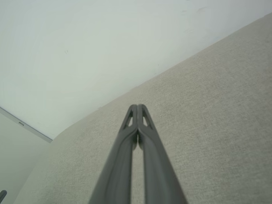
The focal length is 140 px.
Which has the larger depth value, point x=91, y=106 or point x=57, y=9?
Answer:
point x=91, y=106
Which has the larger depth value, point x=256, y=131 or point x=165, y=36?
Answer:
point x=165, y=36
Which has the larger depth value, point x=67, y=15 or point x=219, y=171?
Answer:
point x=67, y=15
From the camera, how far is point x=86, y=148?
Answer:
0.409 m
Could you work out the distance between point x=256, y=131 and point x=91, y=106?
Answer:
0.764 m
